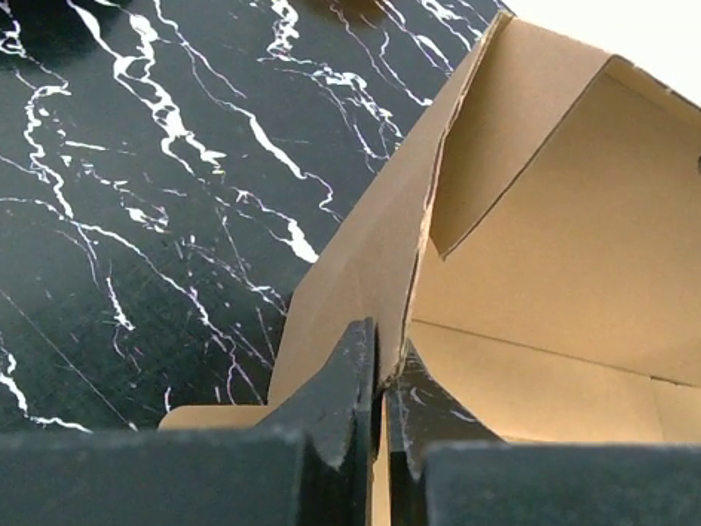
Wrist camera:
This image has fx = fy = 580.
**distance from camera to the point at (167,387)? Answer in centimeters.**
Approximately 25.5 centimeters

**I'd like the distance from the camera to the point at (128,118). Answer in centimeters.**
Approximately 31.4 centimeters

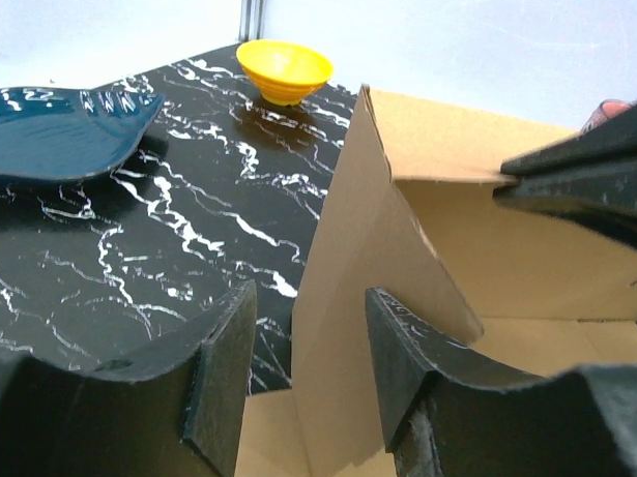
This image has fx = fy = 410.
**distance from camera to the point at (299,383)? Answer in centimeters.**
Approximately 24.7 centimeters

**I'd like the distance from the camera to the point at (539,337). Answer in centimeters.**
Approximately 33.4 centimeters

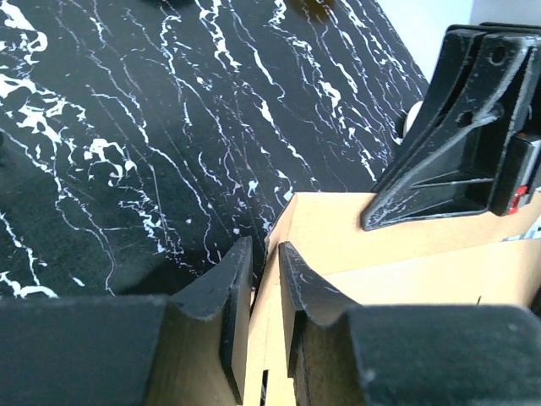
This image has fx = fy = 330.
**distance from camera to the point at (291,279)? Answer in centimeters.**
Approximately 10.5 centimeters

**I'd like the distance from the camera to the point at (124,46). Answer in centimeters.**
Approximately 33.1 centimeters

